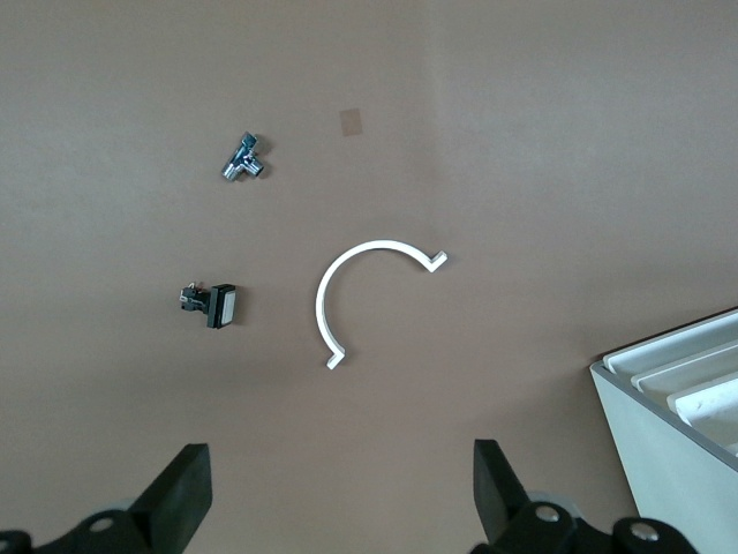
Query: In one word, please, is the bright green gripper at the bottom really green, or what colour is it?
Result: Black
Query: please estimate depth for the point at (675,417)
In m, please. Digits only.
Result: 0.411
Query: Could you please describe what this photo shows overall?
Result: A white curved piece, a shiny metal fitting and a small black part lie apart from one another on a plain brownish-beige surface. Two black gripper fingers reach in from the bottom edge. At the right is a pale box-like unit with white trays inside it.
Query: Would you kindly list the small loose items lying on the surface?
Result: White curved piece, shiny metal fitting, small black part
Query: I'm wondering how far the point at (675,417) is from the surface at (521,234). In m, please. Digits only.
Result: 0.247
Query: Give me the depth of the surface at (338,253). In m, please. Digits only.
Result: 0.547
